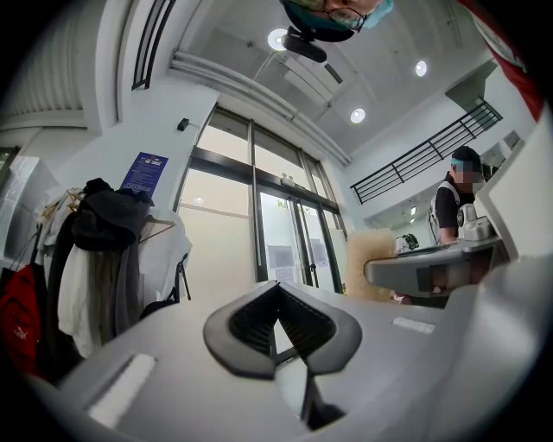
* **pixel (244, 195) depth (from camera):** 1.8 m
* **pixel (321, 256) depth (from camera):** 2.3 m
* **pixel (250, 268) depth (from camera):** 1.4 m
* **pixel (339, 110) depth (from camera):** 3.6 m
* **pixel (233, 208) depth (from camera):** 1.6 m
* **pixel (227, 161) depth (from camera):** 1.7 m
